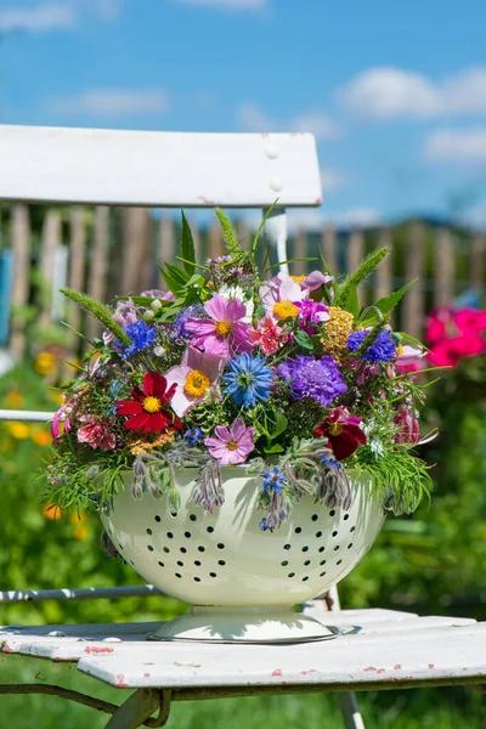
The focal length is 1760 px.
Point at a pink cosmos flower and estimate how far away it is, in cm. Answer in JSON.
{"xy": [193, 378], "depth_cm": 150.7}
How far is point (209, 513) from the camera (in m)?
1.49
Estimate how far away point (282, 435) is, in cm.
151.5
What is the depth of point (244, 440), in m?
1.47
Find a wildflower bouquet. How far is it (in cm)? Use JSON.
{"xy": [243, 389], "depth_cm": 147.9}
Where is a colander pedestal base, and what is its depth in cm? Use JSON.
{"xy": [243, 626], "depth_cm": 153.9}
